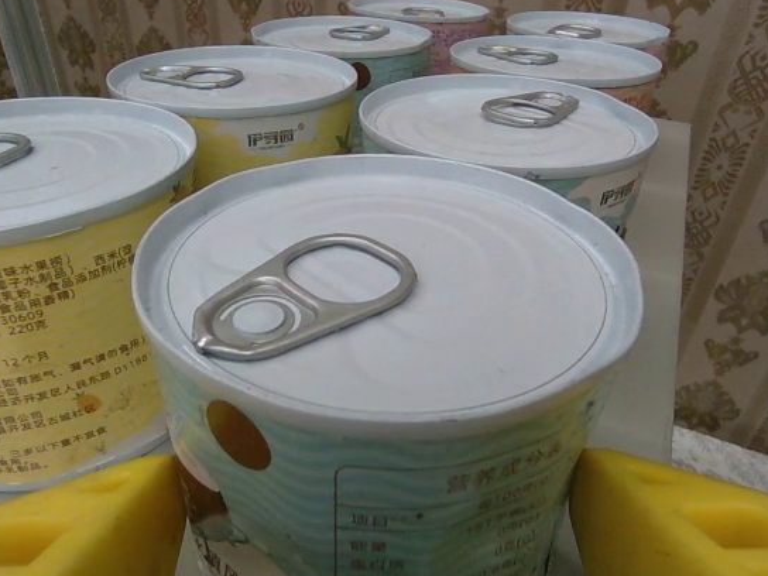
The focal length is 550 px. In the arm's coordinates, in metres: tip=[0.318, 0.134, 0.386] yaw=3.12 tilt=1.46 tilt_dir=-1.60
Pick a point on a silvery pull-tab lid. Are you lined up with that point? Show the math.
Silvery pull-tab lid: pixel (261, 316)
Going straight down, the gripper lands at: (378, 480)
Offset right in the image ≈ -0.016 m
Offset up in the image ≈ -0.005 m, after correcting for the viewing angle (in raw pixels, the point is above the landing spot)
Image right, in the arm's axes = (cos(yaw), sin(yaw)) = (cos(3.12), sin(3.12)) = (-1.000, 0.022)
Image up, in the arm's axes = (-sin(yaw), cos(yaw)) = (-0.022, -1.000)
Move = offset right × image right + offset up × image up = -0.016 × (-1.000, 0.022) + (-0.005) × (-0.022, -1.000) = (0.016, 0.005) m
New position = tip + move = (0.318, 0.134) + (0.016, 0.005) = (0.334, 0.139) m
Distance to move = √(0.016² + 0.005²) = 0.017 m
Lined up (within 0.02 m)? 0.017 < 0.02, so yes
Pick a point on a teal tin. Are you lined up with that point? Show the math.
Teal tin: pixel (390, 335)
Going straight down, the gripper lands at: (378, 480)
Offset right in the image ≈ 0.000 m
Offset up in the image ≈ -0.009 m, after correcting for the viewing angle (in raw pixels, the point is above the landing spot)
Image right, in the arm's axes = (cos(yaw), sin(yaw)) = (cos(3.12), sin(3.12)) = (-1.000, 0.022)
Image up, in the arm's axes = (-sin(yaw), cos(yaw)) = (-0.022, -1.000)
Move = offset right × image right + offset up × image up = 0.000 × (-1.000, 0.022) + (-0.009) × (-0.022, -1.000) = (0.000, 0.009) m
New position = tip + move = (0.318, 0.134) + (0.000, 0.009) = (0.318, 0.143) m
Distance to move = √(0.000² + 0.009²) = 0.009 m
Lined up (within 0.02 m)? 0.009 < 0.02, so yes
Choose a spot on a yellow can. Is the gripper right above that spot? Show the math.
Yellow can: pixel (38, 192)
Going straight down, the gripper lands at: (378, 480)
Offset right in the image ≈ -0.063 m
Offset up in the image ≈ 0.032 m
Image right, in the arm's axes = (cos(yaw), sin(yaw)) = (cos(3.12), sin(3.12)) = (-1.000, 0.022)
Image up, in the arm's axes = (-sin(yaw), cos(yaw)) = (-0.022, -1.000)
Move = offset right × image right + offset up × image up = -0.063 × (-1.000, 0.022) + 0.032 × (-0.022, -1.000) = (0.062, -0.033) m
New position = tip + move = (0.318, 0.134) + (0.062, -0.033) = (0.380, 0.101) m
Distance to move = √(0.062² + (-0.033)²) = 0.070 m
Lined up (within 0.02 m)? 0.070 ≥ 0.02, so no
